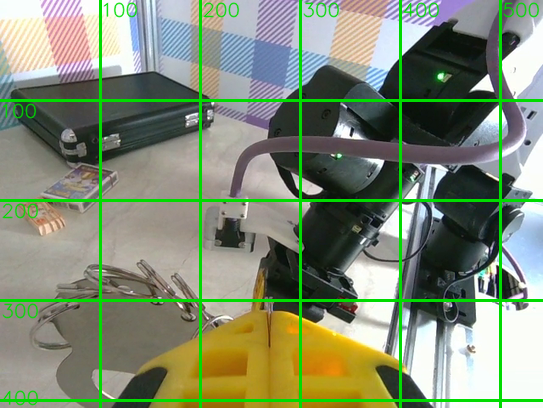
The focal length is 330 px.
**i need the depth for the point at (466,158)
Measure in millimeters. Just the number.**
138

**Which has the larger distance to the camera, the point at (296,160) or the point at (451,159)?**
point at (296,160)

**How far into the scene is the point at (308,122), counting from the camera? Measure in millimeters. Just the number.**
200

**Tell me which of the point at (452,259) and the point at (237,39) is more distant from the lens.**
point at (237,39)

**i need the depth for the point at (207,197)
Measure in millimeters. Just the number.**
514

